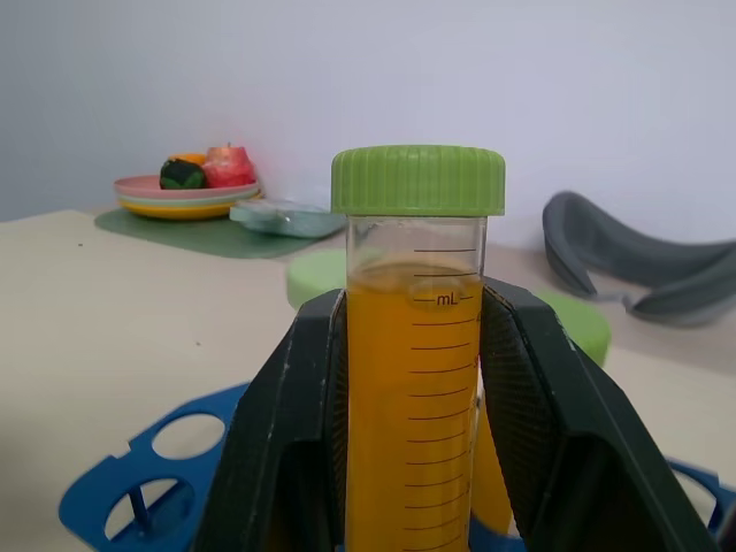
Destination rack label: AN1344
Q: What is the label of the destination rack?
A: AN1344
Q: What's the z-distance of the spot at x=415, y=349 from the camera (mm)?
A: 84 mm.
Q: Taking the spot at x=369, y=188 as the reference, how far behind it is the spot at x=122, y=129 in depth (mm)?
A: 751 mm.
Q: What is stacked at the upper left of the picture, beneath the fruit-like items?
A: Colourful plates
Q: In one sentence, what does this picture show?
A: A gripper is holding up a green-capped tube of orange liquid over a table with a blue rack and other items behind it.
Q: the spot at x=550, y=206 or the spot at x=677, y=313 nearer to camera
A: The spot at x=677, y=313.
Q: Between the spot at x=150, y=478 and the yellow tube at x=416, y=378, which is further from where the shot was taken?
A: The spot at x=150, y=478.
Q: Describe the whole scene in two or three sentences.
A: A black two-fingered gripper holds a clear, capped tube of orange liquid with volume markings above a pale tabletop. A blue rack and other green-capped containers are behind it. Further back are a stack of colourful plates with fruit-like items on top and a curved grey object, in front of a plain pale wall.
